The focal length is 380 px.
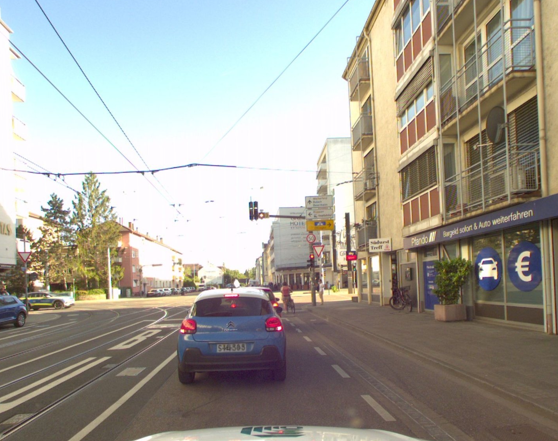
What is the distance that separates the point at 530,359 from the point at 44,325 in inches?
732

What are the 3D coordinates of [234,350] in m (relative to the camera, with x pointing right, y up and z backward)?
(-0.66, -1.89, -5.39)

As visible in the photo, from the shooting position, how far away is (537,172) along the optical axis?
9066 mm

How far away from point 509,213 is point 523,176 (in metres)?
0.85

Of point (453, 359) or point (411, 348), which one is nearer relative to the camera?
point (453, 359)

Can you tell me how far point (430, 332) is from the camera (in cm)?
926

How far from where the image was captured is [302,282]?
6976 centimetres

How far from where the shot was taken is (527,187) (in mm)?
8927

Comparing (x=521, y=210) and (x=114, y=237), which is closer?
(x=521, y=210)

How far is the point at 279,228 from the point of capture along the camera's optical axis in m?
75.0

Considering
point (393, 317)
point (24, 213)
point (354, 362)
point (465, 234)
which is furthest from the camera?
point (24, 213)

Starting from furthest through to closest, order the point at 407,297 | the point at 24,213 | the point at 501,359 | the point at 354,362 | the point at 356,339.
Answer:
the point at 24,213 → the point at 407,297 → the point at 356,339 → the point at 354,362 → the point at 501,359

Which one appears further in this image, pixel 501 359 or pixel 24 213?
pixel 24 213

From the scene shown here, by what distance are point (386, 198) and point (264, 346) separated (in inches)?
566

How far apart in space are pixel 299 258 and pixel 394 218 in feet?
188

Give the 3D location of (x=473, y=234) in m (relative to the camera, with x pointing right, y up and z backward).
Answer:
(5.73, -0.45, -11.50)

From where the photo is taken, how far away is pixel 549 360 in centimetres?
587

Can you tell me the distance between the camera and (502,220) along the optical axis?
9409 millimetres

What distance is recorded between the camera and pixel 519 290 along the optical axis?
9.50 m

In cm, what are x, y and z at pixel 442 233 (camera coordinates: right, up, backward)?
(511, -47, -1221)

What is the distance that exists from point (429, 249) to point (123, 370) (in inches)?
478

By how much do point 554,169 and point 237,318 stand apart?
755 centimetres

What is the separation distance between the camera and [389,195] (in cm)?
1819
